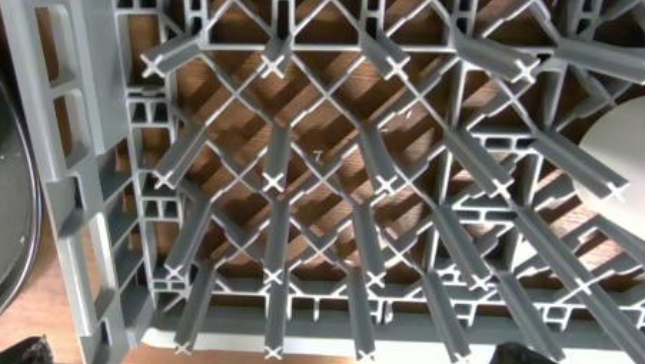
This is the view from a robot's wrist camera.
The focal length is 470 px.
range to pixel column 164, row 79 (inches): 10.8
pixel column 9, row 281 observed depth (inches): 13.6
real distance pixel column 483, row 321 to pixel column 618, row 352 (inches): 3.6
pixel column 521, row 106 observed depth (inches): 11.3
